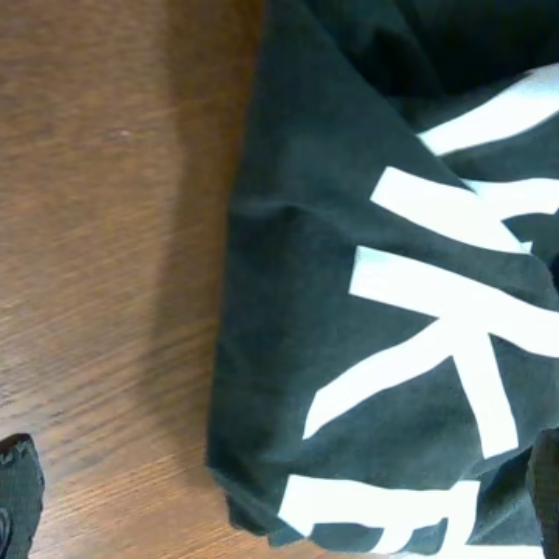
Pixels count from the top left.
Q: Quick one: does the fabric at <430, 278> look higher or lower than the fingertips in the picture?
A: Higher.
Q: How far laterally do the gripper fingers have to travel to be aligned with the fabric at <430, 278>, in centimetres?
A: Right 4.5 centimeters.
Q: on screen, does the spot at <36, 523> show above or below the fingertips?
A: Below.
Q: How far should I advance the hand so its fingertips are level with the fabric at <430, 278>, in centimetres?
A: ~7.2 centimeters.
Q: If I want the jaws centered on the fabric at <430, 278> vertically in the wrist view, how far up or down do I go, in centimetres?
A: Up 0.3 centimeters.
